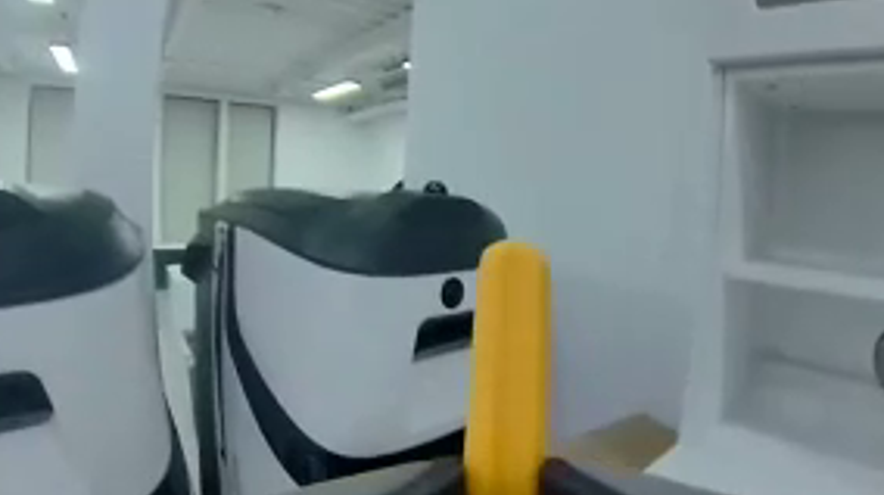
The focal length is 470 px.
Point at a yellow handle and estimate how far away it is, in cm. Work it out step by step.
Position in the image: (512, 309)
Edges: (466, 447), (544, 452)
Size in the image = √((544 - 466)² + (452 - 447)²) = 78 px
Actual size ≈ 1.8 cm
Depth = focal length × actual size / size in the image = 470 × 1.8 / 78 = 10.8 cm
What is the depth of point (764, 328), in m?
0.716
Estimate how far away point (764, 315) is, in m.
0.715
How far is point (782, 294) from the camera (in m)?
0.706
